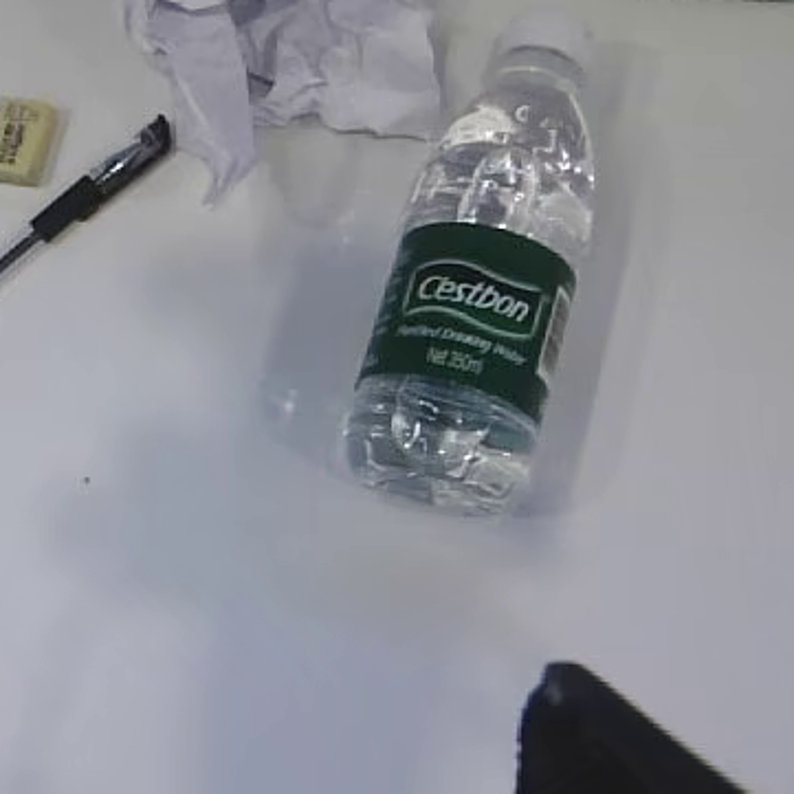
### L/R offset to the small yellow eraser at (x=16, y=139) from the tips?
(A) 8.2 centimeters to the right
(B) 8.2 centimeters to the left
B

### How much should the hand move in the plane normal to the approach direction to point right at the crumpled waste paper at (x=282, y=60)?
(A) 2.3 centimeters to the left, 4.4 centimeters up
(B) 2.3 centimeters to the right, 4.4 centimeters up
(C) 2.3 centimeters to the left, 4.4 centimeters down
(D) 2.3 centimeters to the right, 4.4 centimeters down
B

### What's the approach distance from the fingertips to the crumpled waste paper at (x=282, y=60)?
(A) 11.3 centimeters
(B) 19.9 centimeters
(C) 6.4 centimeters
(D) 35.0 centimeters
D

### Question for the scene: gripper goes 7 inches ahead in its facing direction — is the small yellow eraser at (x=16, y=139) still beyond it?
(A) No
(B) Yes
B

